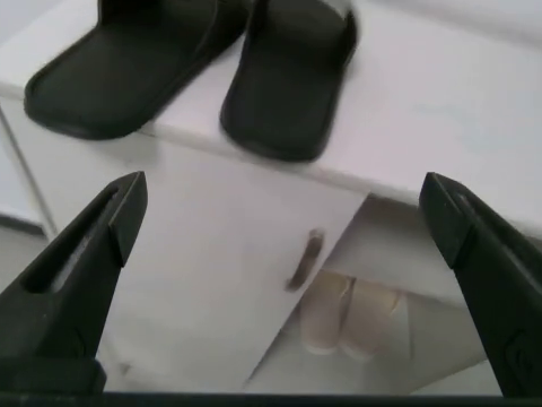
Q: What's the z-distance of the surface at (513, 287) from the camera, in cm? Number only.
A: 8.0
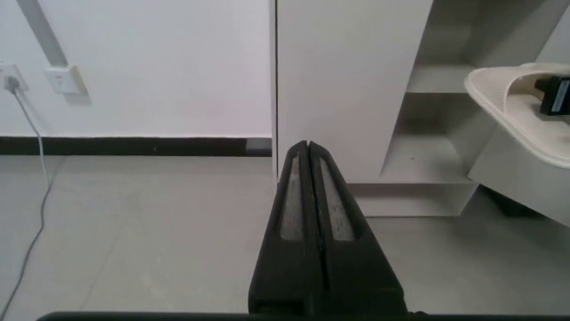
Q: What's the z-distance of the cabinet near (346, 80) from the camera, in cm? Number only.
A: 42.7
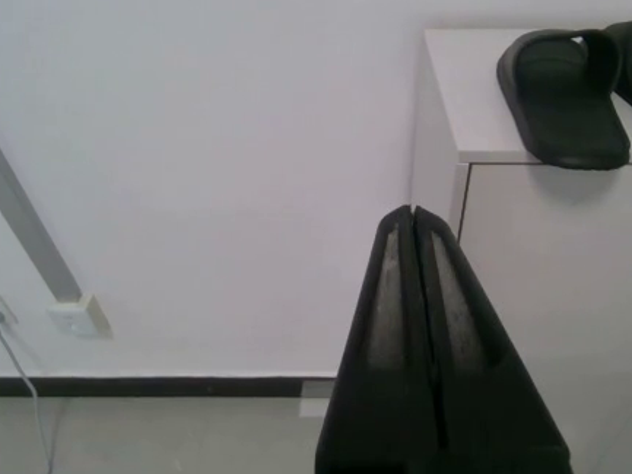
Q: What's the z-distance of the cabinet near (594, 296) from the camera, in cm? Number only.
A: 32.3
